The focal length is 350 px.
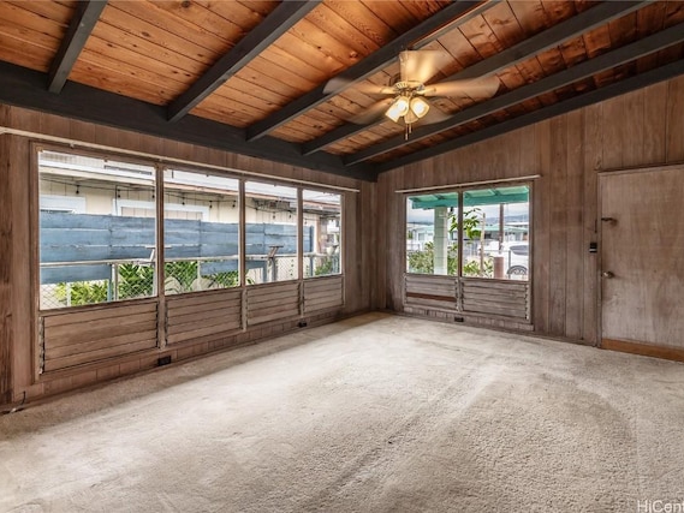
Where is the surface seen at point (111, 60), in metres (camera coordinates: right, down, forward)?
(-1.81, -1.54, 2.77)

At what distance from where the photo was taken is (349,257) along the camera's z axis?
19.6 feet

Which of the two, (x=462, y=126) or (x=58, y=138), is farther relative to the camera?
(x=462, y=126)

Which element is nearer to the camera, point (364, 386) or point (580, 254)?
point (364, 386)

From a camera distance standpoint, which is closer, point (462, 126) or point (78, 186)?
point (78, 186)

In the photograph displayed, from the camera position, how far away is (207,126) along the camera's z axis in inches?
153

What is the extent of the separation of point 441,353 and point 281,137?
11.2 ft

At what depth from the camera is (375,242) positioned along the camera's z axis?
21.0ft

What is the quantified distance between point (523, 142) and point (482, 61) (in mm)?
1929

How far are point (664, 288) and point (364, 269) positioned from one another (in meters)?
4.04

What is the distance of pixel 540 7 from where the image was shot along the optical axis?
8.84ft

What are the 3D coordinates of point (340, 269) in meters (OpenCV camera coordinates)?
(-0.01, 0.23, 5.87)

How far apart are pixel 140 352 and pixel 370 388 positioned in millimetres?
2311

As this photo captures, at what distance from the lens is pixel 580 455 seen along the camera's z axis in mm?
2035

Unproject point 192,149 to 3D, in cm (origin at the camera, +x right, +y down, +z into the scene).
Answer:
(-166, -119, 391)

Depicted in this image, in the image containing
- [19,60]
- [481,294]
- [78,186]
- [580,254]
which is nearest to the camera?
[19,60]

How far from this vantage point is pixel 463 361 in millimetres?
3730

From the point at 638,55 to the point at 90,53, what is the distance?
472 cm

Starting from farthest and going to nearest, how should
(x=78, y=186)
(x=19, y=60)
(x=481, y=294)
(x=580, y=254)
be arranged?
1. (x=481, y=294)
2. (x=580, y=254)
3. (x=78, y=186)
4. (x=19, y=60)

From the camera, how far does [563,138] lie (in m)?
4.44

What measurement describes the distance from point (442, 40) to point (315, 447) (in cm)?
333

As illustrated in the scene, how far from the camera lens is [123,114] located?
3254 millimetres

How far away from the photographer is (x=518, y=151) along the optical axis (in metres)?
4.79
